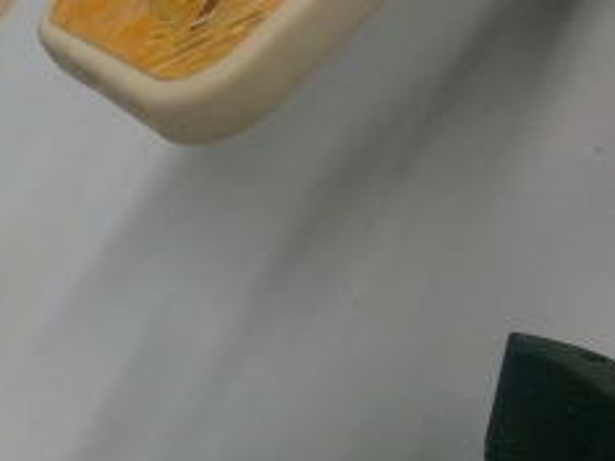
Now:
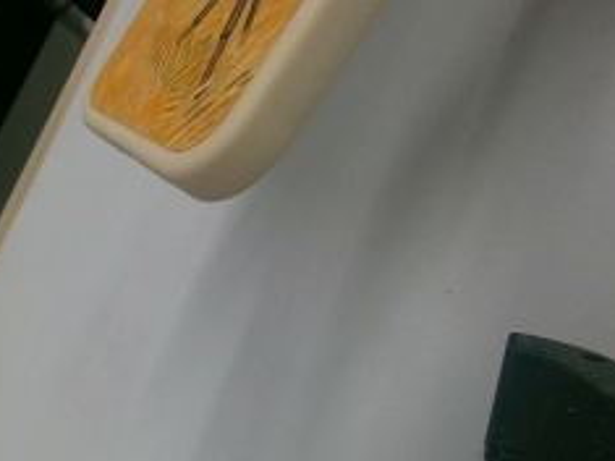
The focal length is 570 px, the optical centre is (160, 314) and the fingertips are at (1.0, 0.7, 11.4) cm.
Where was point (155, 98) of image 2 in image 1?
[139, 23]
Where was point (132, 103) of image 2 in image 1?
[107, 24]
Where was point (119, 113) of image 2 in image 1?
[88, 33]
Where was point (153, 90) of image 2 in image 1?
[136, 15]
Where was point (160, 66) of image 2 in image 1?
out of view
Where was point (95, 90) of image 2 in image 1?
[57, 6]
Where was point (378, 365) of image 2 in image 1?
[281, 362]
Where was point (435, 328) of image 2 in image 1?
[341, 335]
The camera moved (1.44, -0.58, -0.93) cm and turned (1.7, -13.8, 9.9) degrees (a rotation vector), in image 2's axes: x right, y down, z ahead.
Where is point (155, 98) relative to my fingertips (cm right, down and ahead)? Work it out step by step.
Same point in image 1: (139, 23)
Lens distortion: small
Without the rotation = (139, 23) rotated by (-1.7, 13.8, -9.9) degrees = (228, 37)
Shift in x = 228 - 155 = 73 px
Pixels from centre = 228 - 160 = 68 px
Depth = (focal length * move right - pixels from centre * move ahead) / shift = (570 * 1.44 - 68 * (-0.93)) / 73 = (820.8 - (-63.24)) / 73 = 884.04 / 73 = 12.1 cm
Right of the camera = (x - centre x) * depth / focal length = (155 - 160) * 12.1 / 570 = -0.1 cm
Down from the camera = (y - centre y) * depth / focal length = (98 - 314) * 12.1 / 570 = -4.6 cm
From the fingertips = (right, down, depth) - fingertips = (-0.1, -4.6, 12.1) - (1.0, 0.7, 11.4) = (-1.1, -5.3, 0.7) cm
Between the fingers? no
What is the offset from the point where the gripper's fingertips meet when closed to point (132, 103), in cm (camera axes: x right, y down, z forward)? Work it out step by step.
Same point in image 1: (107, 24)
Lens distortion: small
Without the rotation = (107, 24) rotated by (-1.7, 13.8, -9.9) degrees = (197, 47)
Shift in x = 197 - 132 = 65 px
Pixels from centre = 197 - 160 = 37 px
Depth = (focal length * move right - pixels from centre * move ahead) / shift = (570 * 1.44 - 37 * (-0.93)) / 65 = (820.8 - (-34.41)) / 65 = 855.21 / 65 = 13.2 cm
Right of the camera = (x - centre x) * depth / focal length = (132 - 160) * 13.2 / 570 = -0.6 cm
Down from the camera = (y - centre y) * depth / focal length = (103 - 314) * 13.2 / 570 = -4.9 cm
From the fingertips = (right, down, depth) - fingertips = (-0.6, -4.9, 13.2) - (1.0, 0.7, 11.4) = (-1.6, -5.6, 1.8) cm
Between the fingers? no
